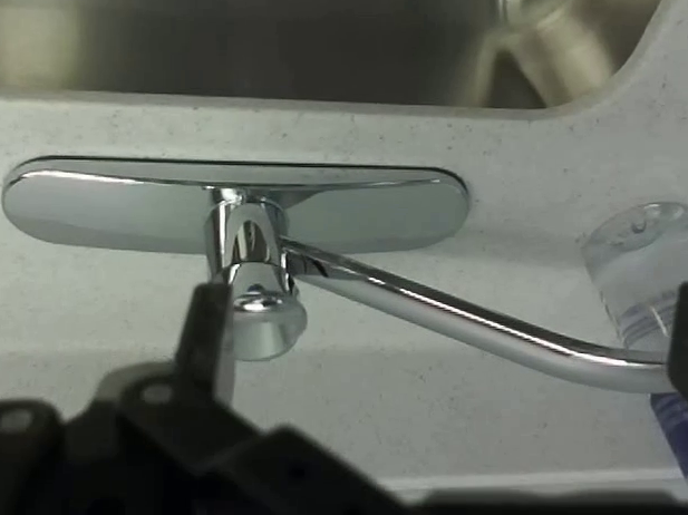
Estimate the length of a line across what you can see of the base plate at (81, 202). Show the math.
Actual size ≈ 25.9 cm
Opposite edges: (2, 202), (465, 215)
Size in the image = √((465 − 2)² + (215 − 202)²) = 463 px
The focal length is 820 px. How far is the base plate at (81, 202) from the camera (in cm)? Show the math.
Distance from the camera = focal length × actual size ÷ size in the image = 820 × 25.9 ÷ 463 = 45.9 cm
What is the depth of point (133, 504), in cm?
11.6
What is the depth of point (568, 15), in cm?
50.9
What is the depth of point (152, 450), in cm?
10.6
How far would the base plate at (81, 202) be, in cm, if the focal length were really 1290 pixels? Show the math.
Distance from the camera = focal length × actual size ÷ size in the image = 1290 × 25.9 ÷ 463 = 72.2 cm
